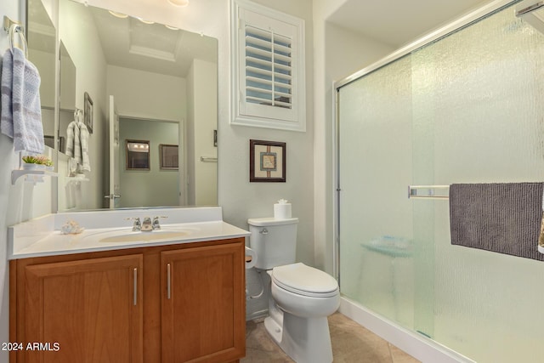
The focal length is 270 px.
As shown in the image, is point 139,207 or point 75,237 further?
point 139,207

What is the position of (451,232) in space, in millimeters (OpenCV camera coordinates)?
(887, 251, 1331)

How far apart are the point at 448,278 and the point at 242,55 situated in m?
2.02

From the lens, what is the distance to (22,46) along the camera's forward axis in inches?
45.9

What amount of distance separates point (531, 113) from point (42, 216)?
2.39 meters

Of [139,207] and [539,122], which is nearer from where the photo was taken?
[539,122]

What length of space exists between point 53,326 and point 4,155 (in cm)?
70

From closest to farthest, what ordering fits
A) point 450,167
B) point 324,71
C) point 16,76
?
point 16,76 < point 450,167 < point 324,71

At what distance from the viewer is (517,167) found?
1.27m

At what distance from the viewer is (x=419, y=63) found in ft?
5.56

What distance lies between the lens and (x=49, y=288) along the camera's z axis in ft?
3.53

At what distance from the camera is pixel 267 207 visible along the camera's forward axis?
7.10 feet

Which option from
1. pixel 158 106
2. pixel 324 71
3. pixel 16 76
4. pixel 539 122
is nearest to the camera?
pixel 16 76

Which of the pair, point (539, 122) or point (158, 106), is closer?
point (539, 122)

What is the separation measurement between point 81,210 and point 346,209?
1873 mm

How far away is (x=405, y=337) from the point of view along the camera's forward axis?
1689 millimetres

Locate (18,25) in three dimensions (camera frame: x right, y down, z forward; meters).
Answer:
(-1.05, -0.65, 1.12)

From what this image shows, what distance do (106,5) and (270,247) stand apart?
1904 millimetres

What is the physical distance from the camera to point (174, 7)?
1861mm

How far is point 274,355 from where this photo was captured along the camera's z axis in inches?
65.3

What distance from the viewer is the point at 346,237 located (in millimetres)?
2250

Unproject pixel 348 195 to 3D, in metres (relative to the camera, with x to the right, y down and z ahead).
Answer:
(0.63, 0.11, 2.23)

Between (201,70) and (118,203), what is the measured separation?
108 centimetres
